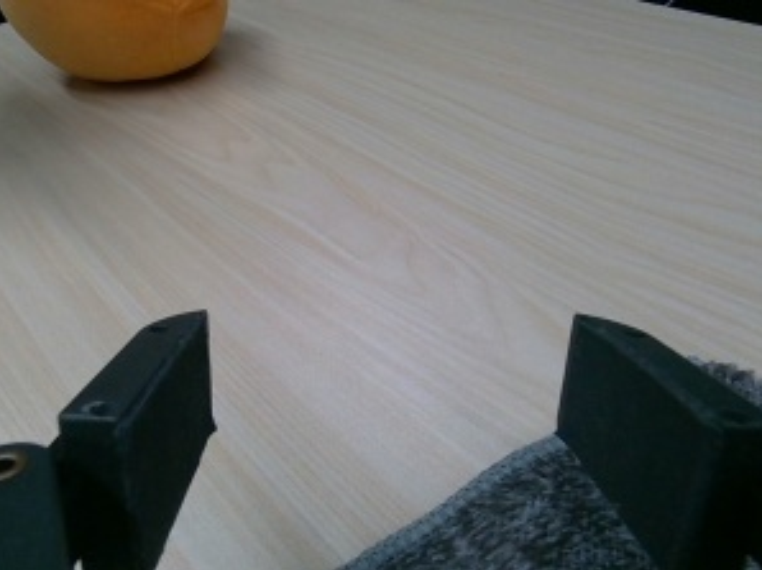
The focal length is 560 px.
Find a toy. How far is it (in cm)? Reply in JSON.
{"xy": [116, 31], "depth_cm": 33.8}
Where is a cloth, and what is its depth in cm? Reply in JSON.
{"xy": [507, 548], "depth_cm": 13.0}
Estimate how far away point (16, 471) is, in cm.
6.2
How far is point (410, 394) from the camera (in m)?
0.189
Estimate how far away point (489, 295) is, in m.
0.220
